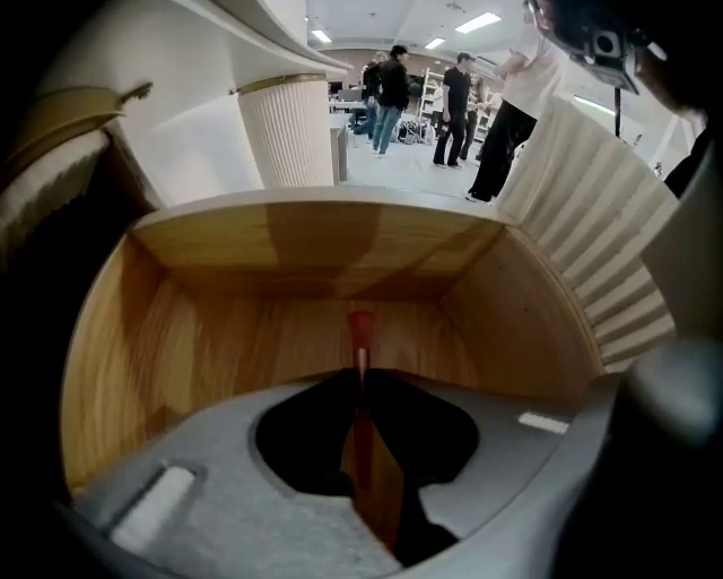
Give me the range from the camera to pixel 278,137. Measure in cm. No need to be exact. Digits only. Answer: 39
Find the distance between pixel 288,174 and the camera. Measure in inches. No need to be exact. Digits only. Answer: 20
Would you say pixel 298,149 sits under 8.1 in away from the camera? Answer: No
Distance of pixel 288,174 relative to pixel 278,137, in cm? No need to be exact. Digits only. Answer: 13
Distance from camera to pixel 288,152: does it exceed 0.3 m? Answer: Yes
